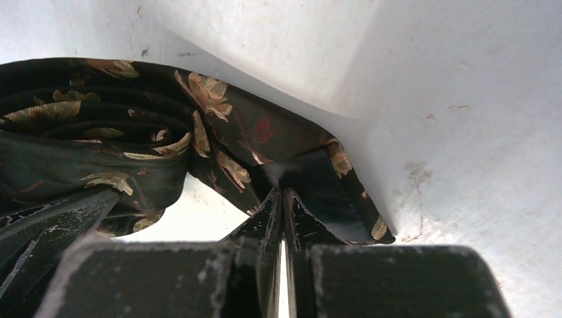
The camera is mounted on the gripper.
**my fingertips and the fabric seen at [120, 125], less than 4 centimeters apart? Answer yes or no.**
No

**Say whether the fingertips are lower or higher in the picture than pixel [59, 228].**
Higher

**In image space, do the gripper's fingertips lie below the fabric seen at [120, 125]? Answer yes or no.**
Yes

